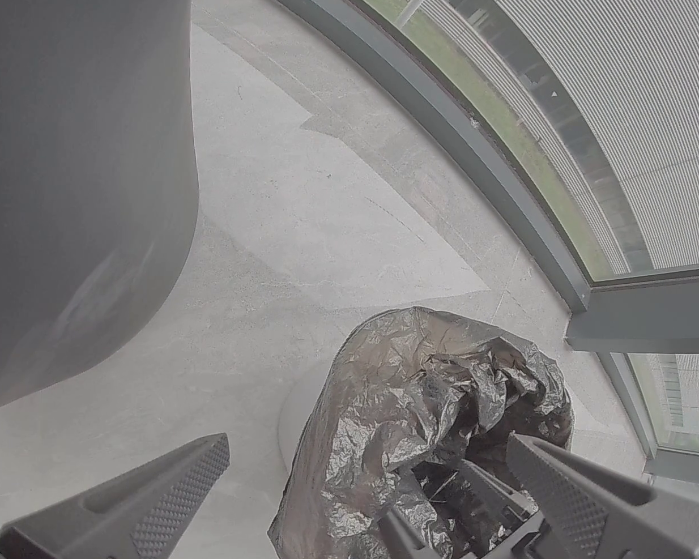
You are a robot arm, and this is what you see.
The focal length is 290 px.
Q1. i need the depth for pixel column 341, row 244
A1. Roughly 37.6 cm.

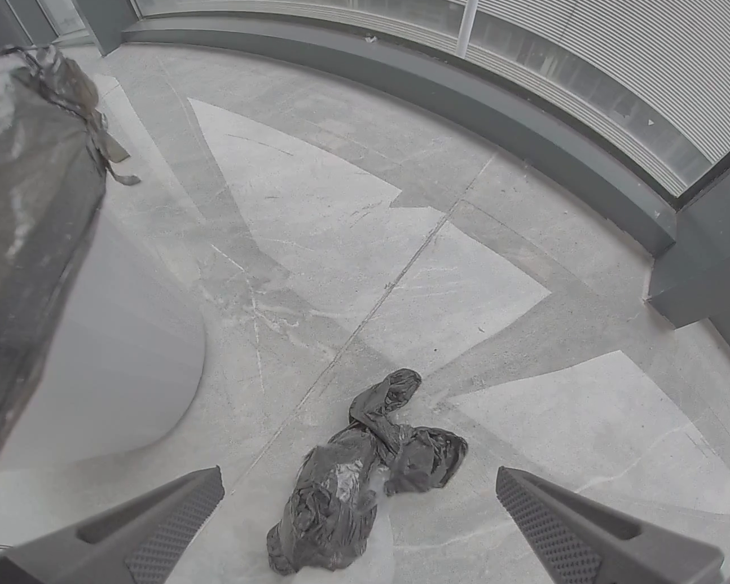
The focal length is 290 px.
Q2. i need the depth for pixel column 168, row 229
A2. Roughly 30.1 cm.

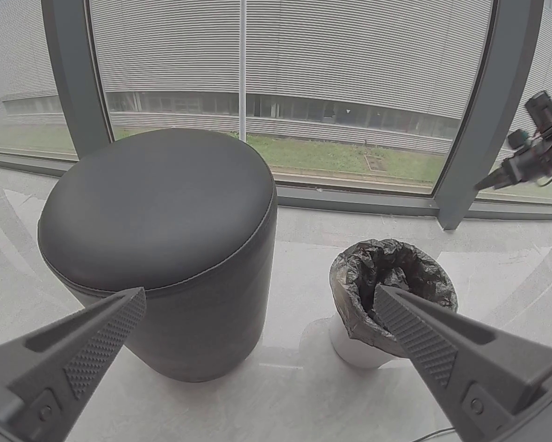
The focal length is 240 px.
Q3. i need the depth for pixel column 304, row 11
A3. Roughly 47.1 cm.

